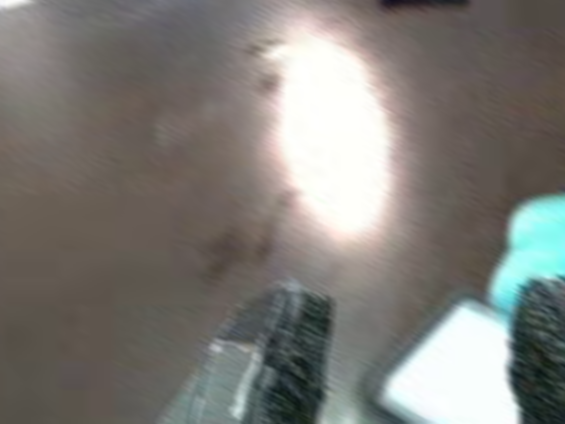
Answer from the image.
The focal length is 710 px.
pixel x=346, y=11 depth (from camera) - 54 centimetres.
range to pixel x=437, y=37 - 47 centimetres.
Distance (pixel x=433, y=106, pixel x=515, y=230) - 15 centimetres.
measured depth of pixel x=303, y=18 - 55 centimetres.
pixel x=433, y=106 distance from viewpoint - 39 centimetres.
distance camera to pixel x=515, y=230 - 26 centimetres.
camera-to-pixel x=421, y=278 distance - 28 centimetres.
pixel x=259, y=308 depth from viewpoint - 9 centimetres.
